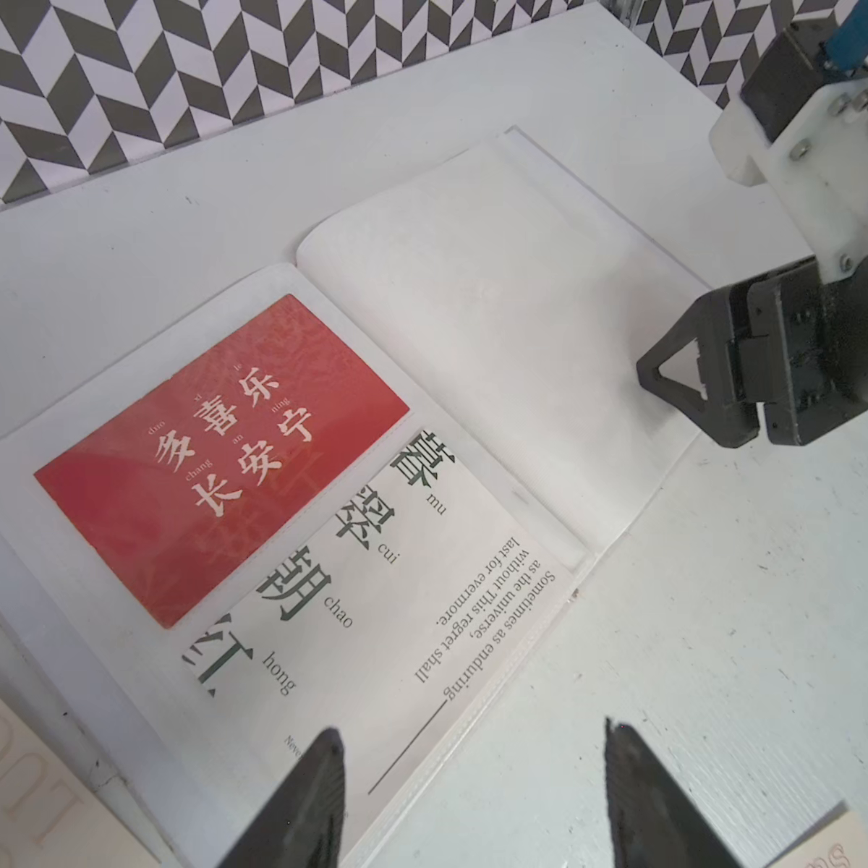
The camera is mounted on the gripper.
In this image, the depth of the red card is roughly 9.7 inches.
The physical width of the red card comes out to 4.0 inches.
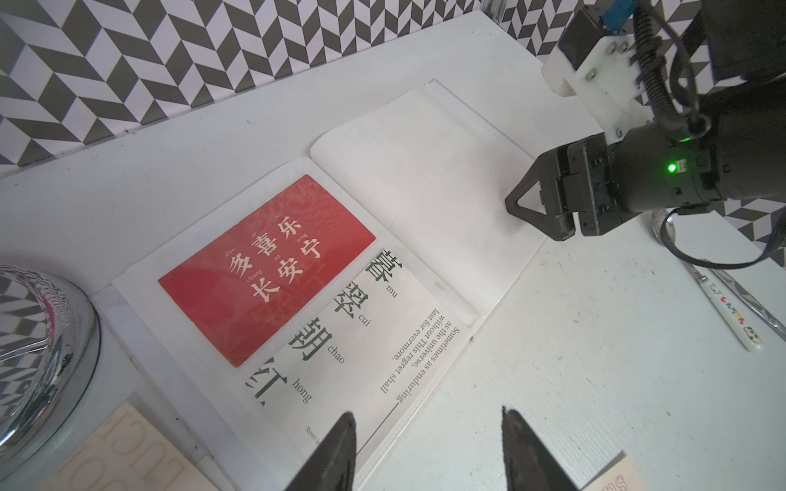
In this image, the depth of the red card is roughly 9.4 inches.
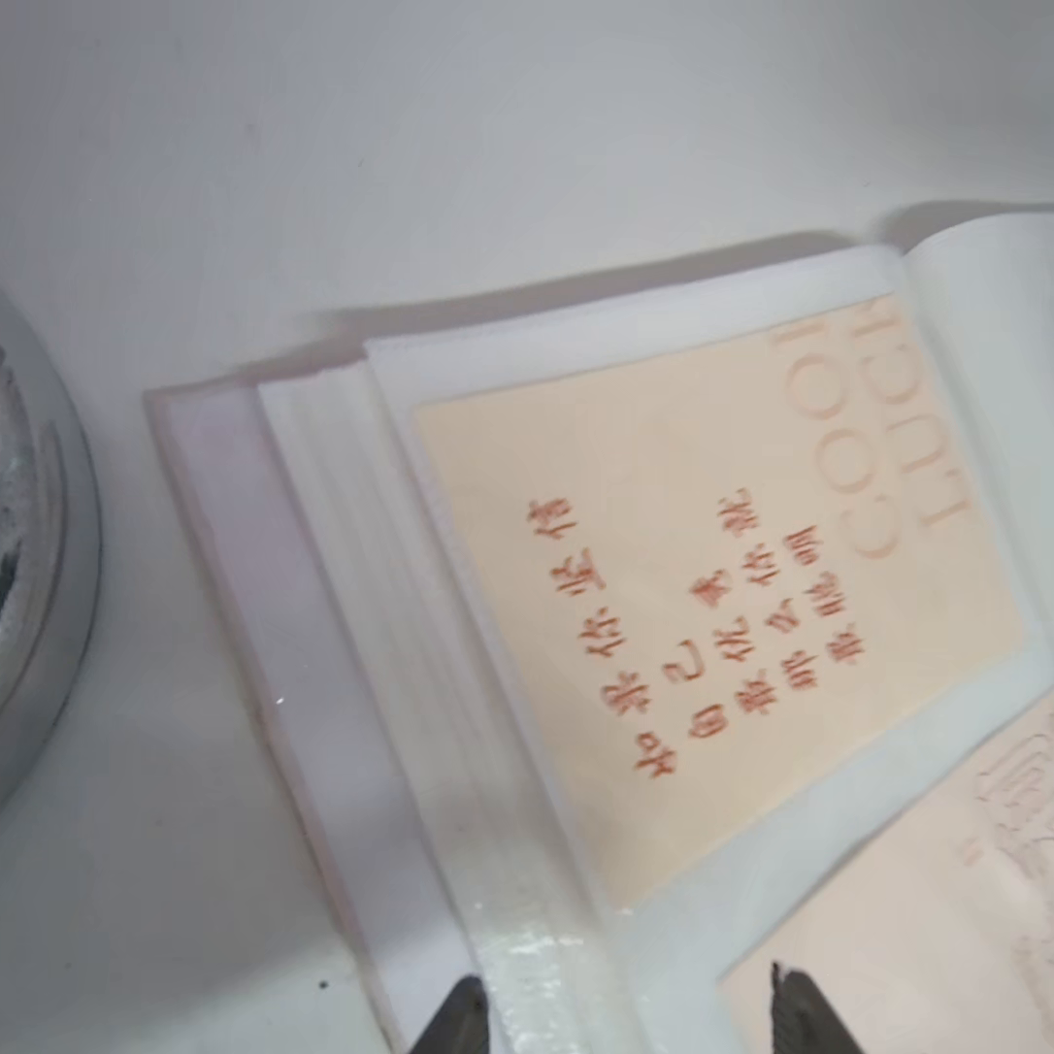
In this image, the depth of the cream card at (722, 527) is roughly 7.1 inches.
